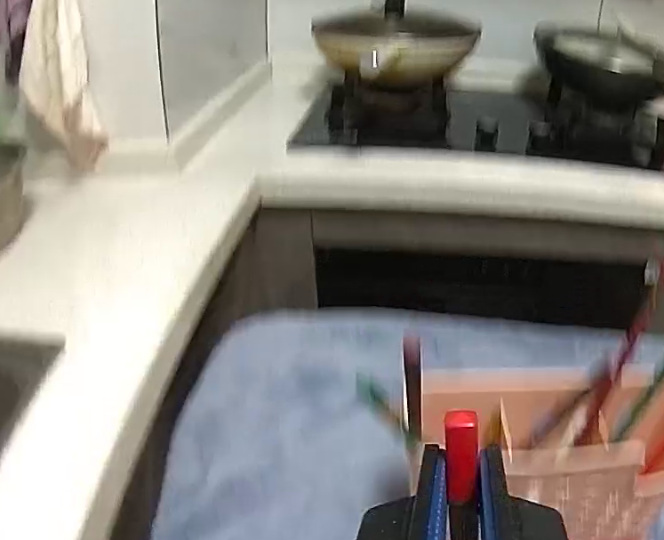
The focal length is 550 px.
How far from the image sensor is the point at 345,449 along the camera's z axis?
0.457m

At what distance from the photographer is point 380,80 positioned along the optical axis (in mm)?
934

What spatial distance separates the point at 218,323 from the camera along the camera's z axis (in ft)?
2.254

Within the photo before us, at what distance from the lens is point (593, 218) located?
0.775 meters

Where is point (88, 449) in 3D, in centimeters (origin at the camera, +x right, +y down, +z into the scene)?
(-20.9, 13.9, 40.6)

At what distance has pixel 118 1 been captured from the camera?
69.3 centimetres

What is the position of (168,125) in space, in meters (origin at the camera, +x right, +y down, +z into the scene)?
(-0.261, -0.222, 0.808)

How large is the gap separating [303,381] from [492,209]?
0.420 m

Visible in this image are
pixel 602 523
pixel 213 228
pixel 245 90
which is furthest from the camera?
pixel 245 90

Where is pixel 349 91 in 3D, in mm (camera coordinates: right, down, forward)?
(23, -336, 998)

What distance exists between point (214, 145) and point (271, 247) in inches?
8.58

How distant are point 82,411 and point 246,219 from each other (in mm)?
399

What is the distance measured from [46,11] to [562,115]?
3.125 ft

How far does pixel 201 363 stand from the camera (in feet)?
2.072

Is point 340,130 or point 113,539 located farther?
point 340,130

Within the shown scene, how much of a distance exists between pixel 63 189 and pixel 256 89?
20.28 inches

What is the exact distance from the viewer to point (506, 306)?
90.5 centimetres

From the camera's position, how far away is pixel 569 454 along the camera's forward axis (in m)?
0.265

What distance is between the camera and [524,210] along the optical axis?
2.559 ft

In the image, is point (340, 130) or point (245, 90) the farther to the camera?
point (245, 90)

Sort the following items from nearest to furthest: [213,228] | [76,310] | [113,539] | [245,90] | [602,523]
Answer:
[602,523] < [113,539] < [76,310] < [213,228] < [245,90]

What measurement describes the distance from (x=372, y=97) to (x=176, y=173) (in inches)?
16.16

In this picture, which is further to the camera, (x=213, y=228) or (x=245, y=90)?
(x=245, y=90)
